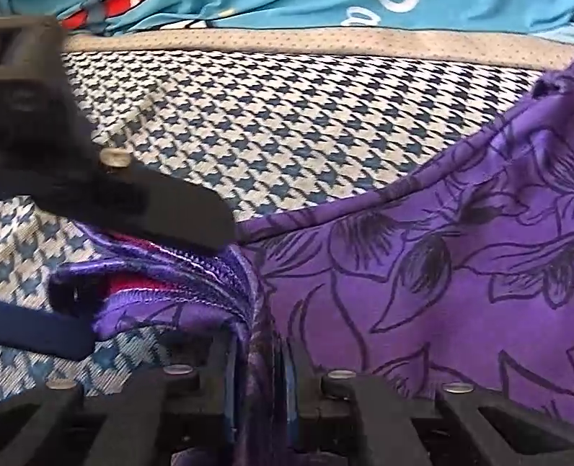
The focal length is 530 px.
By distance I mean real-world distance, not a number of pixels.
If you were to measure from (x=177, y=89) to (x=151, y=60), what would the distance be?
0.094 metres

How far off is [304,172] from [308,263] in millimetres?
108

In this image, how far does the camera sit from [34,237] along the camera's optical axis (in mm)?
308

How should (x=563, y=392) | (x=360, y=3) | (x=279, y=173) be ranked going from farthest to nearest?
(x=360, y=3) > (x=279, y=173) > (x=563, y=392)

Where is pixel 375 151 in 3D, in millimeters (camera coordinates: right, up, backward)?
(60, 55, -361)

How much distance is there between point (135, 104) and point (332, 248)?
0.880 feet

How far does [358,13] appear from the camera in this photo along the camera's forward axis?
515 millimetres

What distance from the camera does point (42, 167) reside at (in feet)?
0.336

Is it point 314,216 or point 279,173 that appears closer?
point 314,216

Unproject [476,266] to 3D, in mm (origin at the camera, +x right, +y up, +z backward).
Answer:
(86, -15, -235)

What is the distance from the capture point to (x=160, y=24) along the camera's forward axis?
0.586m

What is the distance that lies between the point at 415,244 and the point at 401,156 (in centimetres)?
11.4

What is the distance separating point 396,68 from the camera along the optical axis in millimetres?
464

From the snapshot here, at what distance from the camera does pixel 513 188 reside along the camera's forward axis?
27.4 cm

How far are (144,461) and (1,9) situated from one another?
791mm

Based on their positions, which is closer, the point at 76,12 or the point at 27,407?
the point at 27,407

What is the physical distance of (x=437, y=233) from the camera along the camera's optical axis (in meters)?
0.254

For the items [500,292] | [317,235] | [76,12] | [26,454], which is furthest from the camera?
[76,12]

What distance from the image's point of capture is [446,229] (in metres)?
0.256

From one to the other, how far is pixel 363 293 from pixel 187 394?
0.492 ft

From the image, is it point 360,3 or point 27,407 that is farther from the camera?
point 360,3

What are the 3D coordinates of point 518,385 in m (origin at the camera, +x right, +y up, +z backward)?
(0.088, -0.058, -0.185)

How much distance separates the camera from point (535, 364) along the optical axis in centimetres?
18.9
